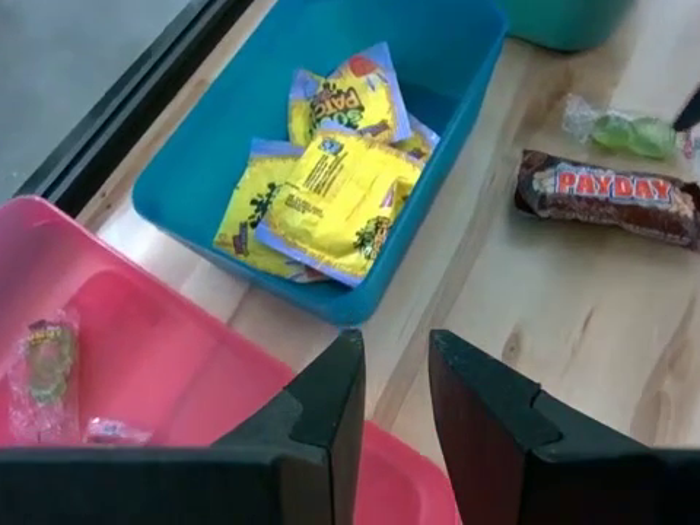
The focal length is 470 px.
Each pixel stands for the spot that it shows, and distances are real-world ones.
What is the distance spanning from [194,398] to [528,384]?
20.9 centimetres

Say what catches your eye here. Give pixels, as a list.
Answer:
- green clear-wrapped sweet [630, 134]

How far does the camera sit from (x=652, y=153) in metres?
0.26

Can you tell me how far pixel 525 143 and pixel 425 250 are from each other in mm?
92

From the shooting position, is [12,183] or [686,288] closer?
[686,288]

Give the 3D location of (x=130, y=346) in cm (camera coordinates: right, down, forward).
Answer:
(-12.3, 4.7, 26.4)

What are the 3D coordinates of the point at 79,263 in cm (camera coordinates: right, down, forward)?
(-16.2, 0.0, 28.3)

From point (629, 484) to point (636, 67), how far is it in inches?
12.96

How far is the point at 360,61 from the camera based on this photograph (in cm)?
28.9

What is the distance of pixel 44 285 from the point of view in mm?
274

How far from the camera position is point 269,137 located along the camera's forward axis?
29.6 centimetres

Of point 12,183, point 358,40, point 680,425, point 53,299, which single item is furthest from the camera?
point 12,183

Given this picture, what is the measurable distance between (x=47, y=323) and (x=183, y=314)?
7.7 centimetres

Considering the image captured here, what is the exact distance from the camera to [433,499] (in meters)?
0.21

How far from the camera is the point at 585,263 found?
24.7 cm

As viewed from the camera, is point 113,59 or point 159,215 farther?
point 113,59

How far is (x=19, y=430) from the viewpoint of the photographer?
239mm

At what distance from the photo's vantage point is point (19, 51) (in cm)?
172.3
